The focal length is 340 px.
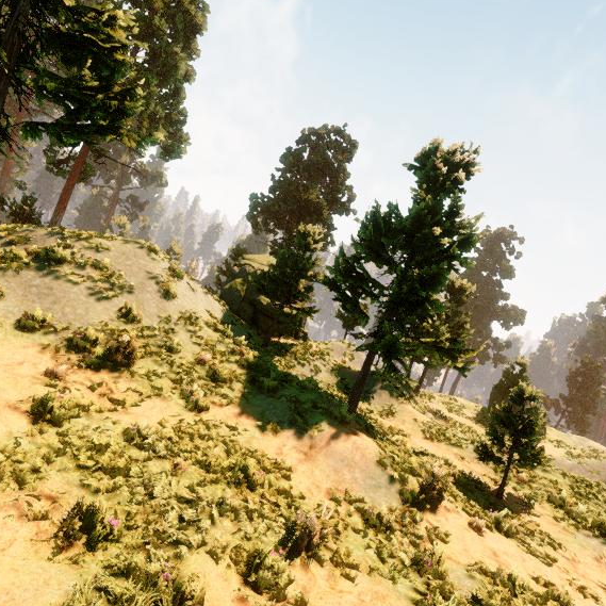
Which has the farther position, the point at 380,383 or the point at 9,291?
the point at 380,383

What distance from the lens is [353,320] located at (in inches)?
1152

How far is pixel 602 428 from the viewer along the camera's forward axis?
7237 centimetres

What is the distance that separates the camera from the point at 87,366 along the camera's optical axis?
8.22 metres

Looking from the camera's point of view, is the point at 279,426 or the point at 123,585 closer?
the point at 123,585

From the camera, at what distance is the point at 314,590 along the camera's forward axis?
15.5 ft

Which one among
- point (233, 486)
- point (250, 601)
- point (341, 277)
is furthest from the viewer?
point (341, 277)

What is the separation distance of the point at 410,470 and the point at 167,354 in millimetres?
7169

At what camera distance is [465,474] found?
11436 mm

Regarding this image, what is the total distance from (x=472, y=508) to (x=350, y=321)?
20.9 metres

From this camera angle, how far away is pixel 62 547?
4083 millimetres

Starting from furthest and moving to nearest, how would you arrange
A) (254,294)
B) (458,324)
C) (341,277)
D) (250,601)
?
(458,324)
(254,294)
(341,277)
(250,601)

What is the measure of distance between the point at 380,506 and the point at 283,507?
93.4 inches

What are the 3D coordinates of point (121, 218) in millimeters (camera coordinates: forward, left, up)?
(66604, 34764, 16227)

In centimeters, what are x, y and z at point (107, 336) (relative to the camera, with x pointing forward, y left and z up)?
(931, 524, -88)

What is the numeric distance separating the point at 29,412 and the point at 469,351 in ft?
40.8

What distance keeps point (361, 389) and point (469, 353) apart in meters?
4.19

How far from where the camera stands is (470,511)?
8038 millimetres

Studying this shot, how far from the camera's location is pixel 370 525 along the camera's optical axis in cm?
646

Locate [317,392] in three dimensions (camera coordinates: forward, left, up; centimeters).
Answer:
(1065, -48, -279)

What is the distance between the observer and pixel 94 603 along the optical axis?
11.0ft

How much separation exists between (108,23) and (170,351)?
9.16m

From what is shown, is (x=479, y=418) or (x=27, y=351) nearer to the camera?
(x=27, y=351)
